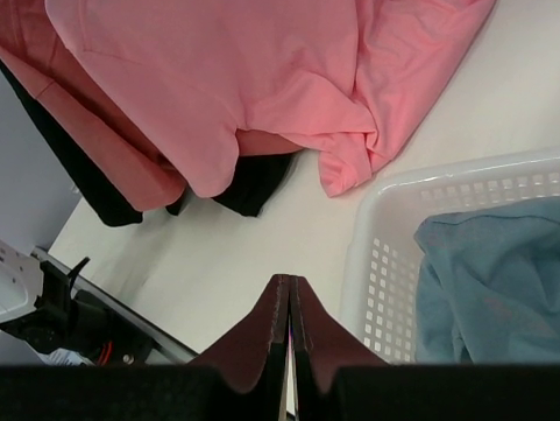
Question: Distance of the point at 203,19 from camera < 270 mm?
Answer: No

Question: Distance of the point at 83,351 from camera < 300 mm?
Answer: No

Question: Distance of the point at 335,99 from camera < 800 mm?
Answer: Yes

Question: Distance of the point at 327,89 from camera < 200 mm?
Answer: No

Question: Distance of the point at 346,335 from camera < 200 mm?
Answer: Yes

